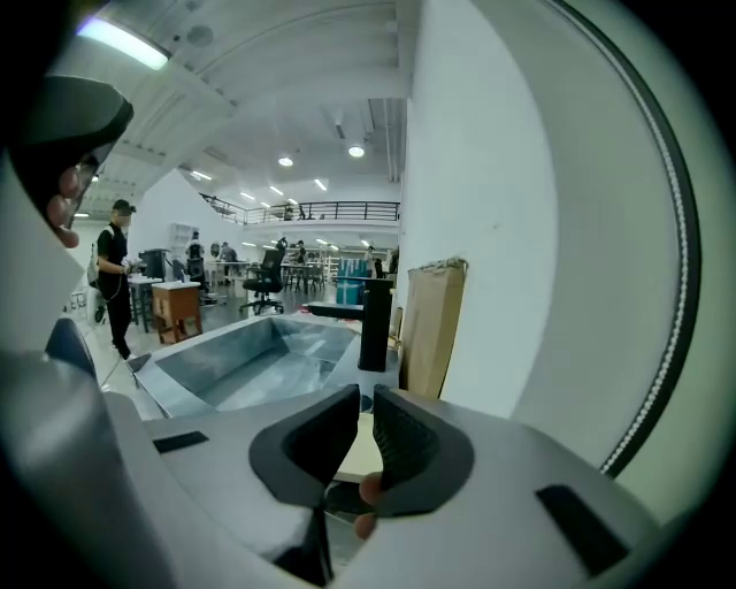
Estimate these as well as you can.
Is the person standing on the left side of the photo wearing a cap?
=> Yes, a dark cap.
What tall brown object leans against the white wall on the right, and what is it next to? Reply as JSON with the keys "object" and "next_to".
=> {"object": "brown cardboard-like piece", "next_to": "white wall"}
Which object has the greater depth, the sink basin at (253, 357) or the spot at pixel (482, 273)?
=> sink basin at (253, 357)
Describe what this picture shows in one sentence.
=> A fisheye view past a gripper's dark jaws shows a grey metallic basin in a large white workshop-like room, with people, tables and chairs in the background and a railed upper level.
